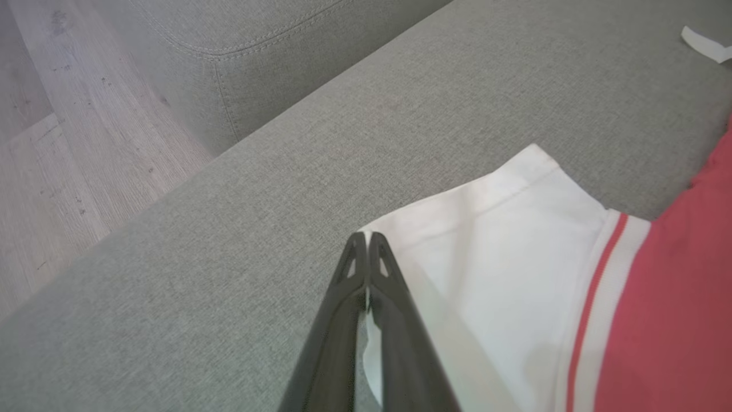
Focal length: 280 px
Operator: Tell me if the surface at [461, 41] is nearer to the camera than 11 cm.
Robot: no
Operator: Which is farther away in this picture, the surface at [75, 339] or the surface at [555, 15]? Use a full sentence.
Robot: Of the surface at [75, 339] and the surface at [555, 15], the one farther from the camera is the surface at [555, 15].
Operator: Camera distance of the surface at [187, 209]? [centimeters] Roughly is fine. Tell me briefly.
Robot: The surface at [187, 209] sits 17 cm from the camera.
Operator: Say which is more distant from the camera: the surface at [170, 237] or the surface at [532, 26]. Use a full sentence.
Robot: Of the surface at [170, 237] and the surface at [532, 26], the camera is farther from the surface at [532, 26].
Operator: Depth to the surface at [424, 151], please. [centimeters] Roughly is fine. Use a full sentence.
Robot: From the lens, the surface at [424, 151] is about 17 cm away.
